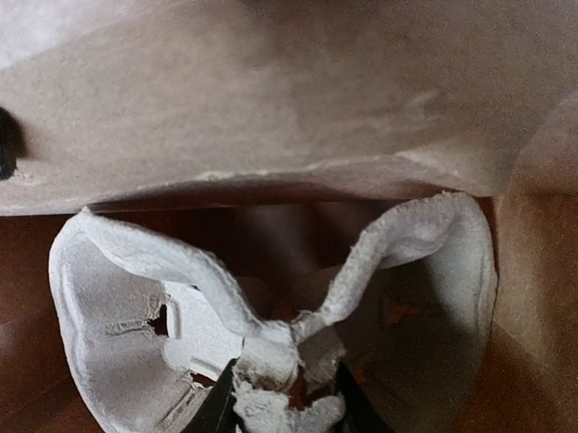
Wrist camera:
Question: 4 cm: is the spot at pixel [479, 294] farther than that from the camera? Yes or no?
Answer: yes

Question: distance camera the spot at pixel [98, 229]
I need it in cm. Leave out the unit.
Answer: 7.8

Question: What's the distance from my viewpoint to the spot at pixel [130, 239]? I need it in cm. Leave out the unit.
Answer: 7.3

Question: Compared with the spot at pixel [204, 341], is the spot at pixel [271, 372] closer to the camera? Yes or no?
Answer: yes

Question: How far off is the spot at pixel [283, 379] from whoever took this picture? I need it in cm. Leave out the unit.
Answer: 6.3

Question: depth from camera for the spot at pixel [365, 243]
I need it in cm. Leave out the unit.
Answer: 6.6

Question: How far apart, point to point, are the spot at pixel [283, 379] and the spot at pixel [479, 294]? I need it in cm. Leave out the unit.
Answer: 8.6

